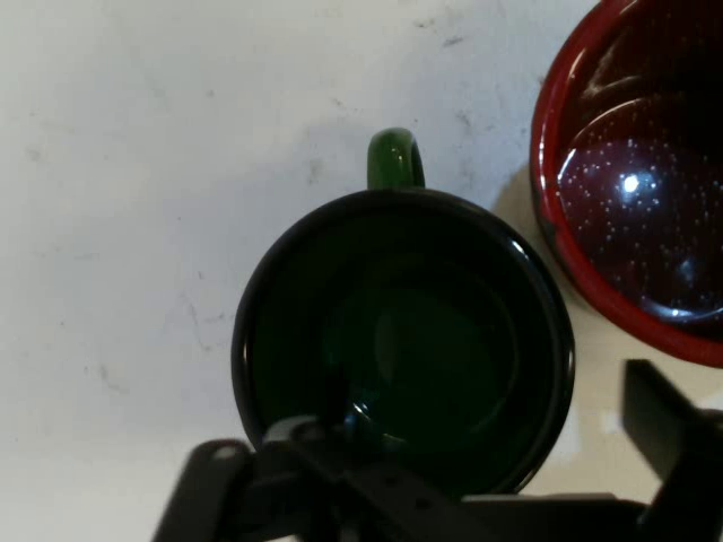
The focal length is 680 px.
### Determine whether the spot at 61,80 is located at a distance greater than 50cm from the camera.
no

### Find the depth of the spot at 609,326. Reply in plain English.
The spot at 609,326 has a depth from the camera of 24.9cm.

### From the viewpoint of this shot, is the spot at 702,216 under 14cm away?
no

### What's the range from the camera to the spot at 444,363? Reply in plain English.
Measured from the camera, the spot at 444,363 is 23.8cm away.

### Depth comparison between the spot at 6,157 and the spot at 644,436: which is farther? Reply in plain English.
Of the spot at 6,157 and the spot at 644,436, the one farther from the camera is the spot at 6,157.

### Estimate the distance from the camera to the spot at 423,128. Reply in plain English.
Seen from the camera, the spot at 423,128 lies at a depth of 26.5cm.

### What's the distance between the spot at 609,326 and the spot at 702,216? Reply in plain English.
The distance from the spot at 609,326 to the spot at 702,216 is 4.9cm.

